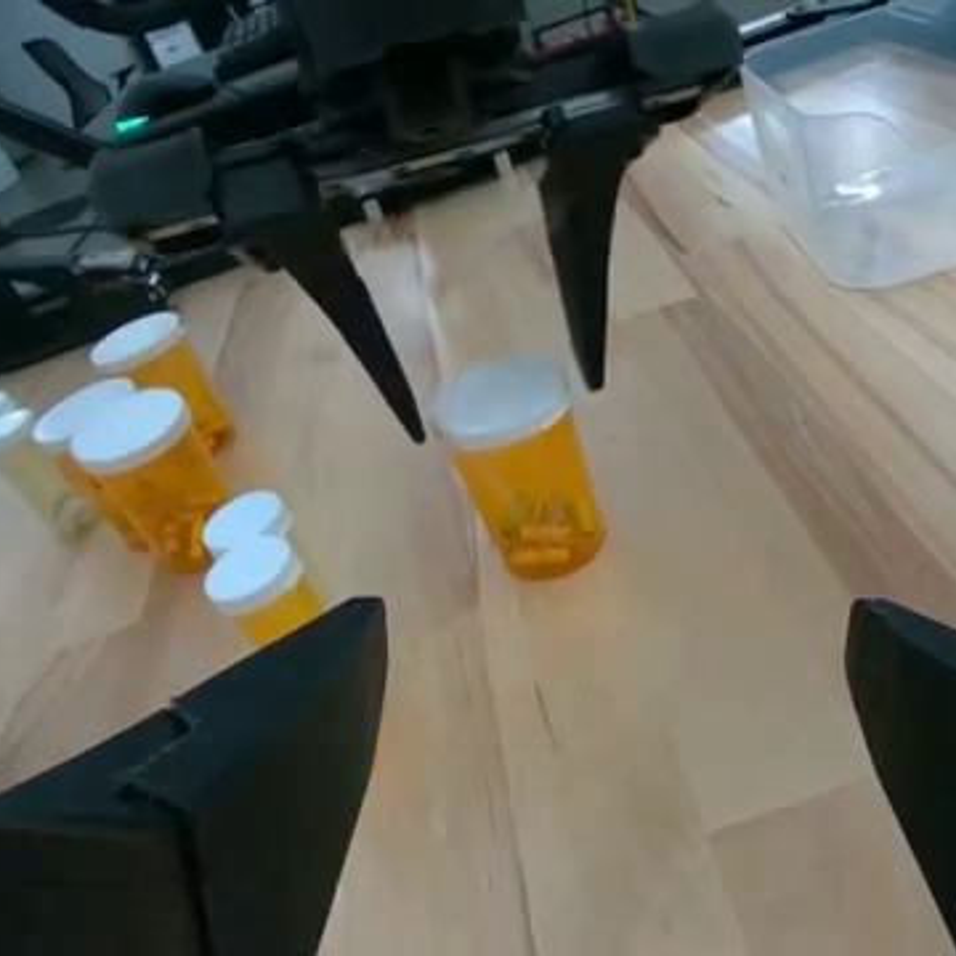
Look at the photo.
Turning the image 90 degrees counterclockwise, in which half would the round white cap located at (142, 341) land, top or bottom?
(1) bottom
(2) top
1
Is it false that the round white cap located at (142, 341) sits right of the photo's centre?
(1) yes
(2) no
1
